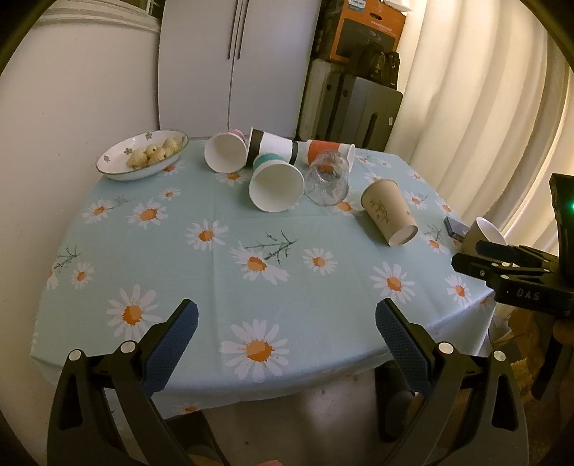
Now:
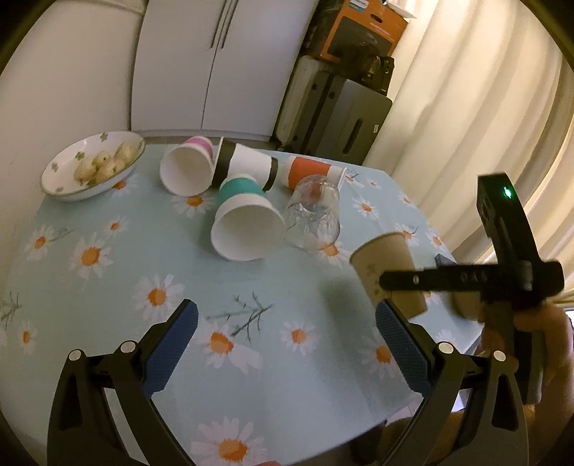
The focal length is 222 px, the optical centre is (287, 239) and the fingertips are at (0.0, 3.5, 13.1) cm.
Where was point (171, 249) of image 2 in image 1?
[217, 205]
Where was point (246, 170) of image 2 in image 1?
[273, 150]
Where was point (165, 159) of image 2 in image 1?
[208, 145]
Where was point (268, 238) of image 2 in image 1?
[293, 193]
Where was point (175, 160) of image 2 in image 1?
[215, 146]
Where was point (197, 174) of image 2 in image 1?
[234, 157]
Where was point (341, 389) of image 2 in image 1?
[356, 305]
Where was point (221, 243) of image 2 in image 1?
[257, 197]
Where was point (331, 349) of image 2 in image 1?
[347, 273]
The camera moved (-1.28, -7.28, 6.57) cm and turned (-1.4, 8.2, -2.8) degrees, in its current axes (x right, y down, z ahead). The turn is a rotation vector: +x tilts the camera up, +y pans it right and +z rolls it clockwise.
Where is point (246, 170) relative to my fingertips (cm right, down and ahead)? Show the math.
Same point in image 1: (273, 150)
Lens distortion: too large to triangulate
Estimated depth ≈ 28.8 cm
Right of the camera ≈ -5.6 cm
Down from the camera ≈ -9.5 cm
From the fingertips = (right, down, depth) - fingertips = (-5.6, -9.5, 28.8) - (0.0, 3.5, 13.1) = (-5.6, -13.0, 15.7) cm
If I closed now, would that point be between the fingertips? no
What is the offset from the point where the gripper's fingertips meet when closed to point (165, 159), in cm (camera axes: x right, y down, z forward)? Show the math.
Same point in image 1: (208, 145)
Lens distortion: too large to triangulate
Estimated depth ≈ 24.2 cm
Right of the camera ≈ -15.8 cm
Down from the camera ≈ -10.4 cm
From the fingertips = (right, down, depth) - fingertips = (-15.8, -10.4, 24.2) - (0.0, 3.5, 13.1) = (-15.8, -13.9, 11.1) cm
If I closed now, would that point be between the fingertips? no
